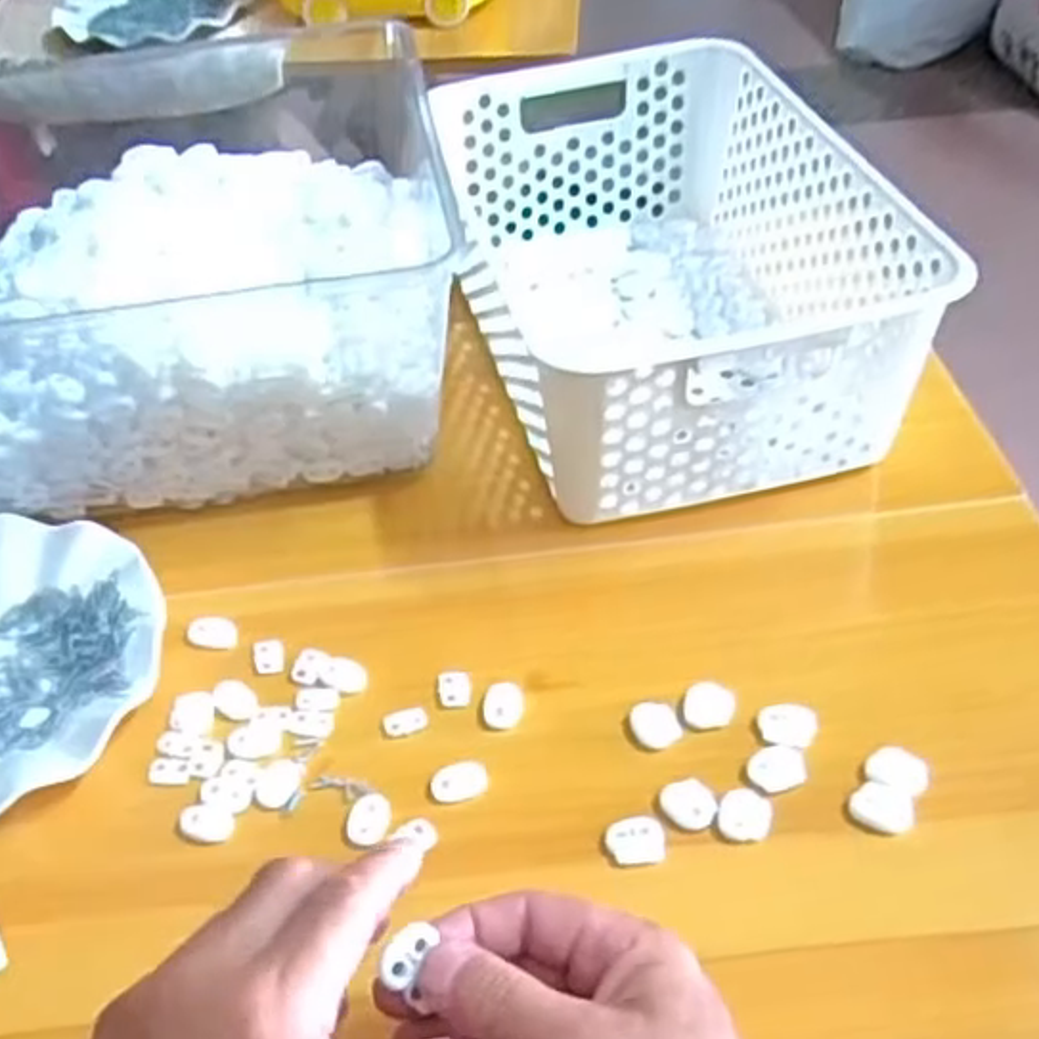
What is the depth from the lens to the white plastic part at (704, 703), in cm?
50.7
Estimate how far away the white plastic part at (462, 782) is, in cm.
49.5
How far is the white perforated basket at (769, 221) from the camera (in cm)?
65.5
